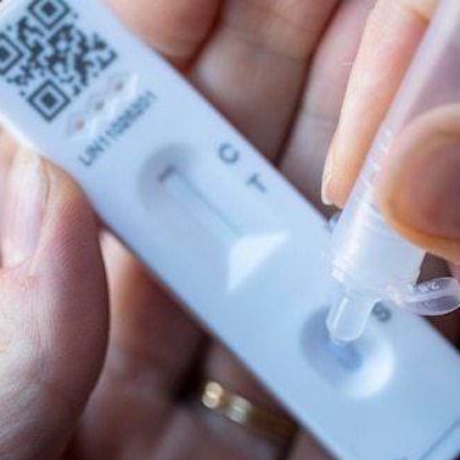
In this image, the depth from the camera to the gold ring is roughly 24cm.
